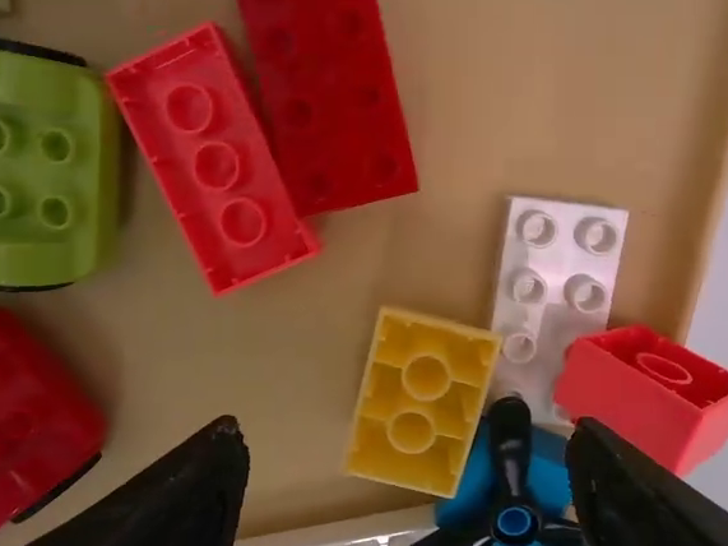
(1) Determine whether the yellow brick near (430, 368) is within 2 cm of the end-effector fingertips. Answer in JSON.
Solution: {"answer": false}
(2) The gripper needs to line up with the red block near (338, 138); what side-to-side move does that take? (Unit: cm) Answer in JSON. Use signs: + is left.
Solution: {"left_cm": 1.6}
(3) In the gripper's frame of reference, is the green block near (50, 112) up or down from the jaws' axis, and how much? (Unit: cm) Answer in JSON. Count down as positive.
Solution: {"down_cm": -5.3}
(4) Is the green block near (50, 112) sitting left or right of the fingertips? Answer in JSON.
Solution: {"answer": "left"}
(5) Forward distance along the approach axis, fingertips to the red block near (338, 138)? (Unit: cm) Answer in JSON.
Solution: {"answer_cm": 5.1}
